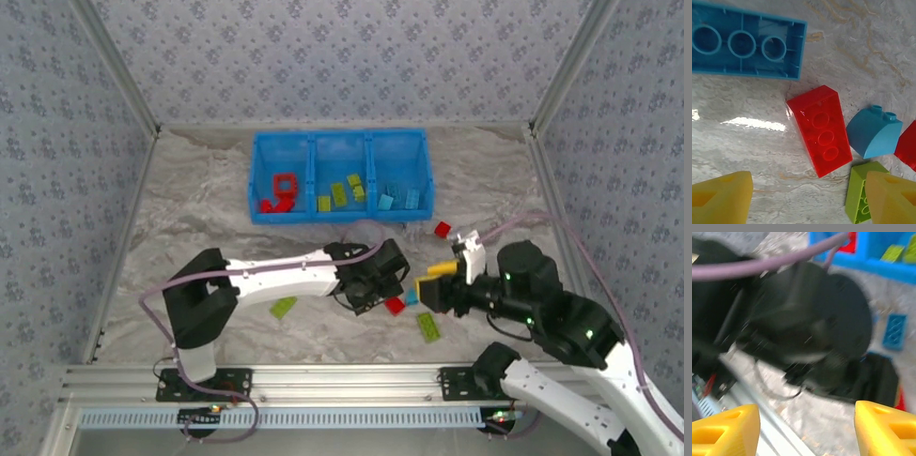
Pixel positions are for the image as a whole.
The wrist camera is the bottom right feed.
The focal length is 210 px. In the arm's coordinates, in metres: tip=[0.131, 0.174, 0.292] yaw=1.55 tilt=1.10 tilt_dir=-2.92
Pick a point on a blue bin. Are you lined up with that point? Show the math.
Blue bin: pixel (913, 269)
Where the gripper would land if it went straight down: (890, 455)
Offset right in the picture ≈ 0.110 m
Offset up in the picture ≈ 0.276 m
Picture right, in the arm's axes = (cos(yaw), sin(yaw)) = (cos(1.55), sin(1.55)) = (0.021, 1.000)
Picture up, in the arm's axes = (-sin(yaw), cos(yaw)) = (-1.000, 0.021)
Move = offset right × picture right + offset up × picture up = 0.110 × (0.021, 1.000) + 0.276 × (-1.000, 0.021) = (-0.274, 0.116) m
Target = tip + move = (0.131, 0.174) + (-0.274, 0.116) = (-0.143, 0.290) m
Length of the move = √((-0.274)² + 0.116²) = 0.298 m
Lined up (within 0.02 m)? 0.298 ≥ 0.02, so no
